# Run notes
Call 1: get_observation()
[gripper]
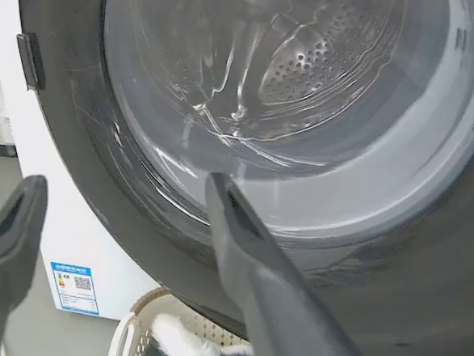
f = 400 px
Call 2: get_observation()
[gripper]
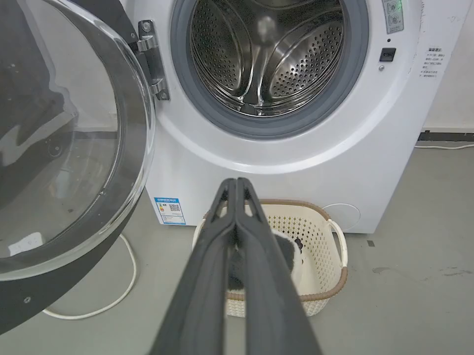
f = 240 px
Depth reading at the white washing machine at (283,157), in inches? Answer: 21.1 inches.
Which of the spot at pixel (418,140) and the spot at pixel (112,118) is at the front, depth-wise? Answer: The spot at pixel (112,118).
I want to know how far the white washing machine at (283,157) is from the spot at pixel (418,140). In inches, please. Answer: 32.8 inches.
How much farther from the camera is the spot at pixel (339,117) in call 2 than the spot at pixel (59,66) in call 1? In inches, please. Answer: 3.2 inches.
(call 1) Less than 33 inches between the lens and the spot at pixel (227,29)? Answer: Yes.
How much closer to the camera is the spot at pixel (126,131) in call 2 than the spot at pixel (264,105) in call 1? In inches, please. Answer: 4.8 inches.
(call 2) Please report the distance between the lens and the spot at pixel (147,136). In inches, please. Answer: 13.3 inches.
